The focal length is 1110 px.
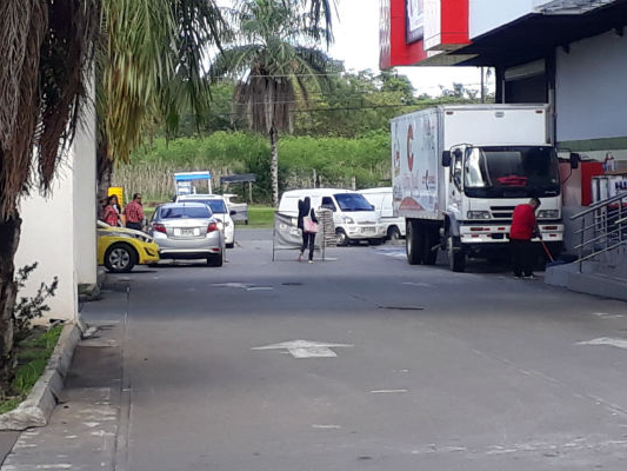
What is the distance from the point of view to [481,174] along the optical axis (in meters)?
25.5

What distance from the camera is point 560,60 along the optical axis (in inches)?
1244

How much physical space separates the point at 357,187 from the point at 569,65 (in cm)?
3668

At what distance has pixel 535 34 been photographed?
29.5 meters

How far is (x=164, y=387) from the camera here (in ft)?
36.3

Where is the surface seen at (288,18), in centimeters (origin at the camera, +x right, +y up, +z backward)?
(-20, 178, -914)

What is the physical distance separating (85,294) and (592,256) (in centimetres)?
944

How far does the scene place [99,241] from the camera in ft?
85.3

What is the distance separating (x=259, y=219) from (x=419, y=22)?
28.3 metres

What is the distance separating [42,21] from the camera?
868 centimetres

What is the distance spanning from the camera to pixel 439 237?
96.3 ft

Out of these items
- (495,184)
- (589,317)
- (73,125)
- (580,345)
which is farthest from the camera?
(495,184)

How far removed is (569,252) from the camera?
87.1 feet

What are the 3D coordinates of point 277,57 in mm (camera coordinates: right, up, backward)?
(-1536, 7504, -46917)

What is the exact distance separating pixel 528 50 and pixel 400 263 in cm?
755

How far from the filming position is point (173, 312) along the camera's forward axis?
59.0 feet

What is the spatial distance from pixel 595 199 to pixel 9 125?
18.9m

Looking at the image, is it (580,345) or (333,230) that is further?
(333,230)

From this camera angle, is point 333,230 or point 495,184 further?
point 333,230

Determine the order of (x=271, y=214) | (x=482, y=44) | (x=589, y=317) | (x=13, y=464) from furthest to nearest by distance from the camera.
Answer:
1. (x=271, y=214)
2. (x=482, y=44)
3. (x=589, y=317)
4. (x=13, y=464)

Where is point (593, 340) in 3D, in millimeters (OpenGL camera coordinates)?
(3521, -1324, -14091)

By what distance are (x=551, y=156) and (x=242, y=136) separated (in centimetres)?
4539

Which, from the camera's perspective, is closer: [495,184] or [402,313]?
[402,313]
